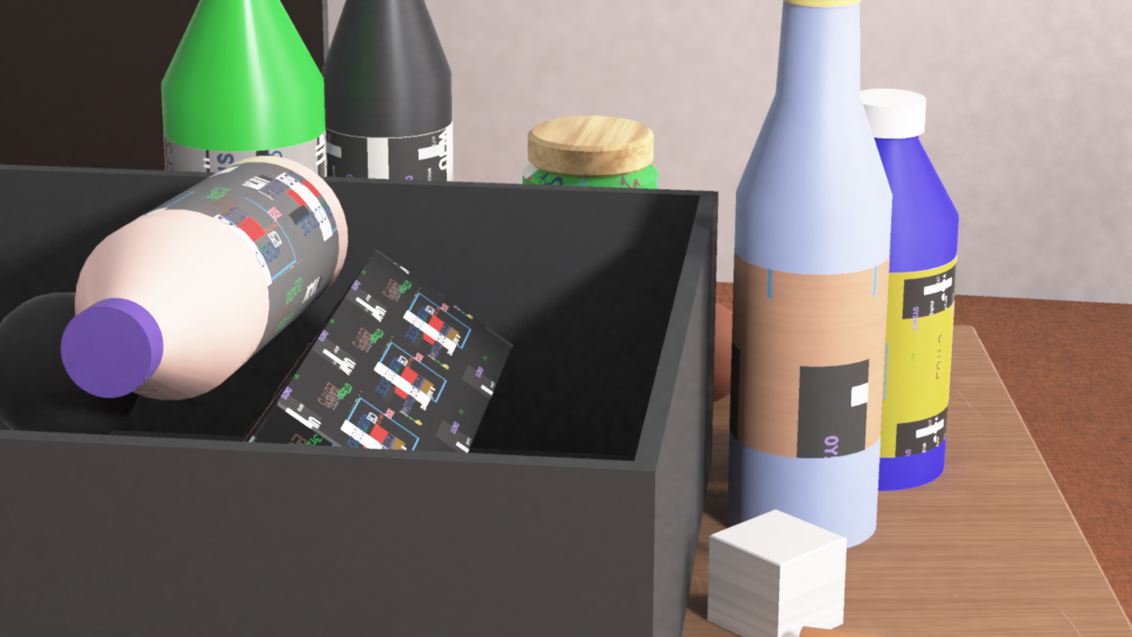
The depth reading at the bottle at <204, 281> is 32.2 inches.
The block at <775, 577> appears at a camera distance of 34.2 inches.
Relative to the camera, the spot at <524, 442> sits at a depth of 41.3 inches.
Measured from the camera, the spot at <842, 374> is 36.9 inches away.
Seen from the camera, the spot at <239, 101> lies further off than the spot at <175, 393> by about 7.4 inches.
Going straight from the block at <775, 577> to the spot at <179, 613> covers 8.7 inches.
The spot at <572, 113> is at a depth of 157.6 inches.
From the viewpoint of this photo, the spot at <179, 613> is 30.0 inches away.
